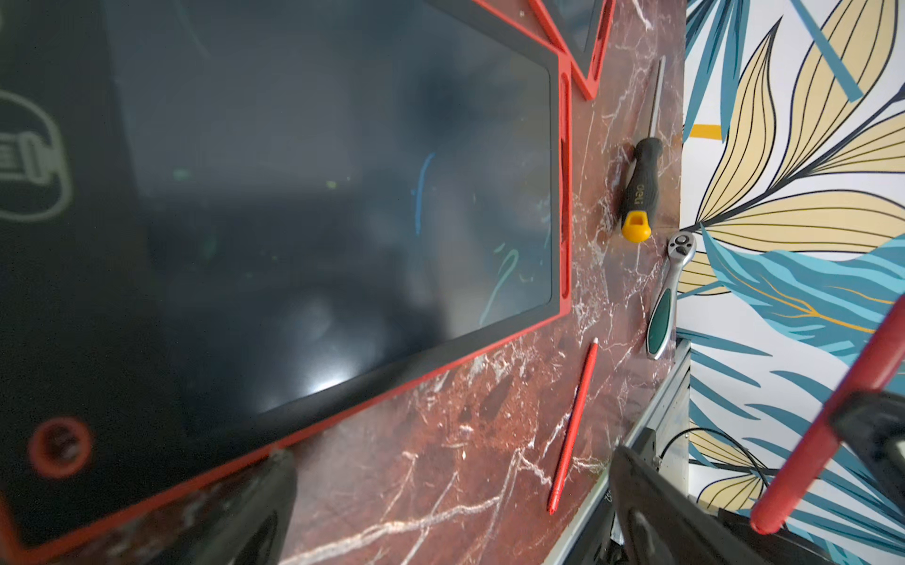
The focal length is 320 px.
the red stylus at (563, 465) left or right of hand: Right.
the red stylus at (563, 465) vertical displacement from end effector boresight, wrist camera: Down by 4.6 inches.
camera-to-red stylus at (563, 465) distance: 8.6 inches.
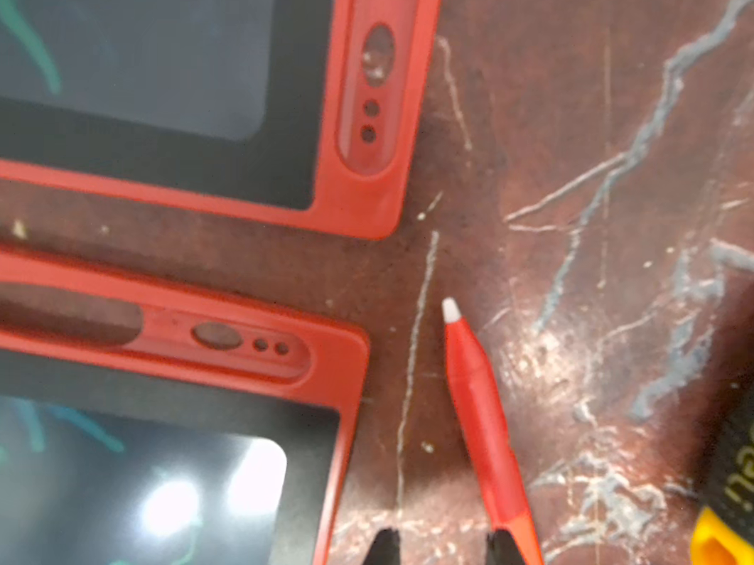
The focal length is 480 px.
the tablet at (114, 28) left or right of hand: Left.
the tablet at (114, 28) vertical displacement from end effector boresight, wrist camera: Up by 3.4 inches.
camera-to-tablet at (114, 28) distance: 2.9 inches.
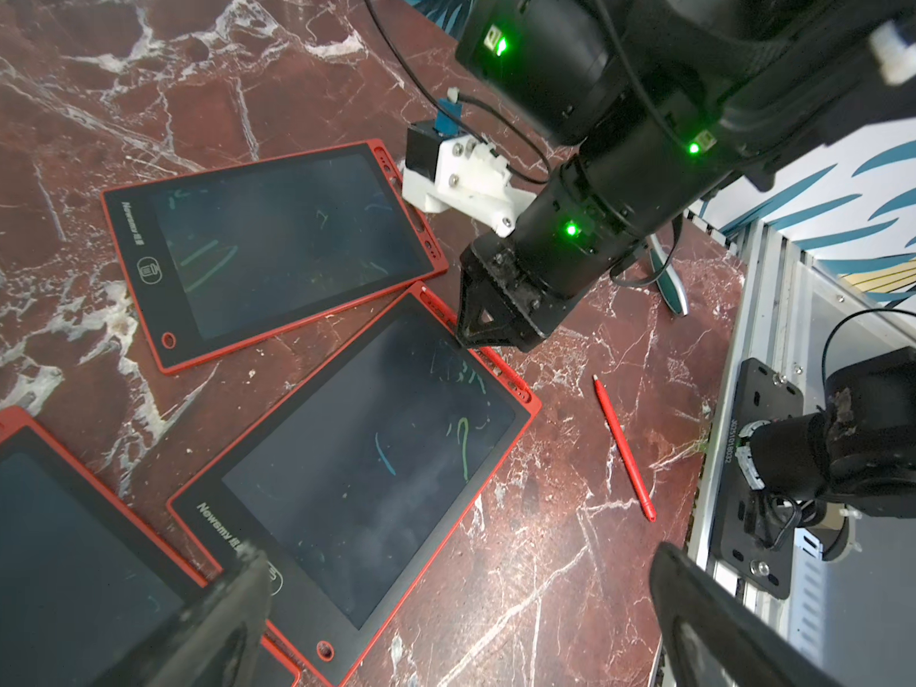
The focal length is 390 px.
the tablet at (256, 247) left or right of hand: Left.
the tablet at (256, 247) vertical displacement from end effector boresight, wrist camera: Up by 0.6 inches.
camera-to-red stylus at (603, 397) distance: 13.4 inches.
